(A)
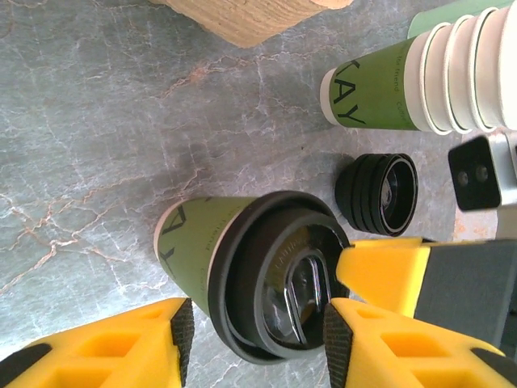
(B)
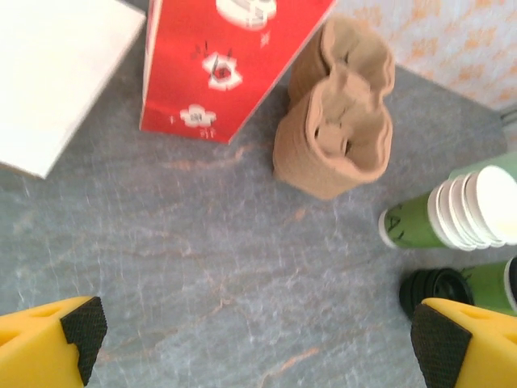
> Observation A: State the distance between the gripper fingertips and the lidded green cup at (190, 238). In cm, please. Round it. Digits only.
9
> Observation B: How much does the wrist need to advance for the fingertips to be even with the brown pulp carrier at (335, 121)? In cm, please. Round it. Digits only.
31
